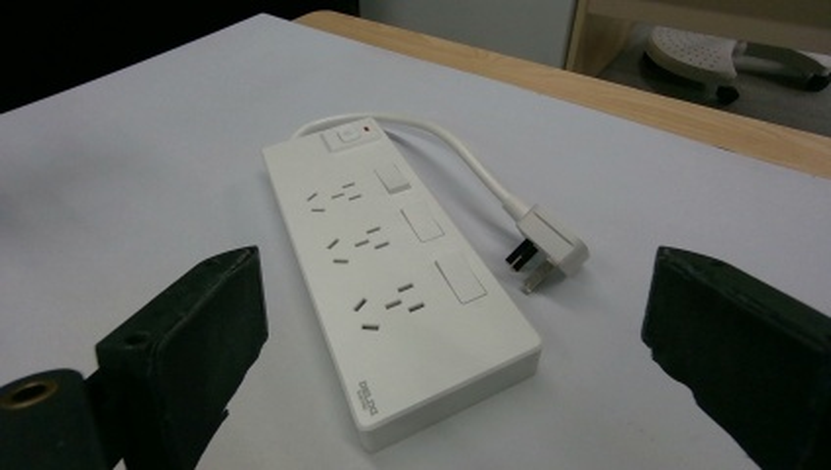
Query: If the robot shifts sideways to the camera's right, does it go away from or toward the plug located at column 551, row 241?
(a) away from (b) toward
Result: (b) toward
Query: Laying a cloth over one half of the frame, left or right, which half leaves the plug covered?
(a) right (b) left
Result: (a) right
